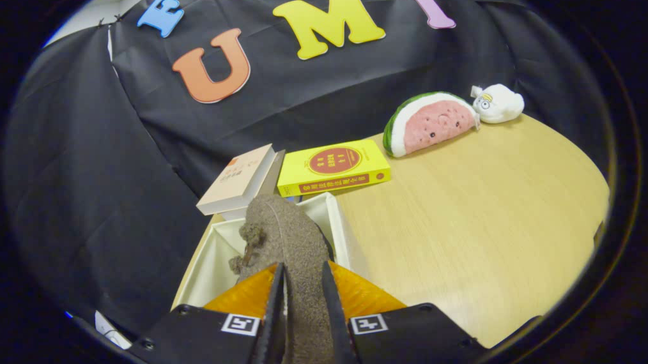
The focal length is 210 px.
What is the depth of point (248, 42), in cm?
61.6
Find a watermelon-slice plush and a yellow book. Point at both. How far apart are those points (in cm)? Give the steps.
Watermelon-slice plush: pixel (436, 114), depth ≈ 45.0 cm
Yellow book: pixel (347, 164), depth ≈ 48.4 cm
Gap across the image ≈ 28.8 cm
Depth gap = 48.4 - 45.0 = 3.4 cm
Total distance = √(gap across the image² + depth gap²) = √(28.8² + 3.4²) = 29.0 cm
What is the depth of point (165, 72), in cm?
64.2
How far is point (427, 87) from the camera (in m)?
0.686
